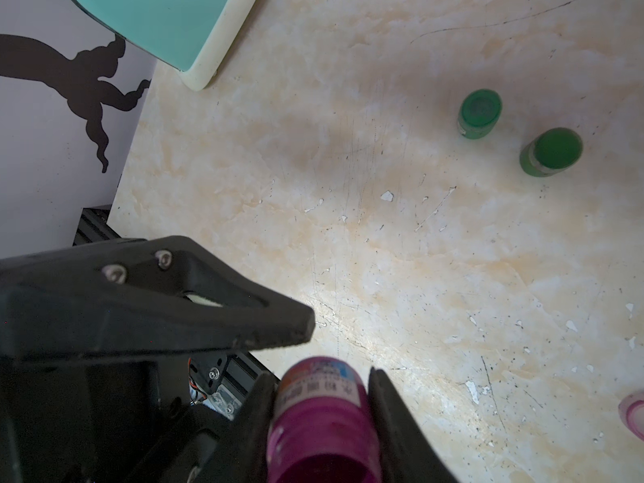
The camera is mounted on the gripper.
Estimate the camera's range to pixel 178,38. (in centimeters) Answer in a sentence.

Measured from the camera, pixel 178,38 is 32.8 centimeters away.

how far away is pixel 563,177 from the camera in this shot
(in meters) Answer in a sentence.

The range from the camera to pixel 563,177 is 0.247 meters.

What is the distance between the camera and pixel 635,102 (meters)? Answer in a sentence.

The estimated depth of pixel 635,102 from the camera is 0.228 meters.

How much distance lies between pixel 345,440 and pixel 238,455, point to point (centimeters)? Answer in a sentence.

As the crow flies, pixel 345,440 to pixel 238,455 is 2.7 centimeters.

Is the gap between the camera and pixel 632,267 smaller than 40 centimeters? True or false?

true

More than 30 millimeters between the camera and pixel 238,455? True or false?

true

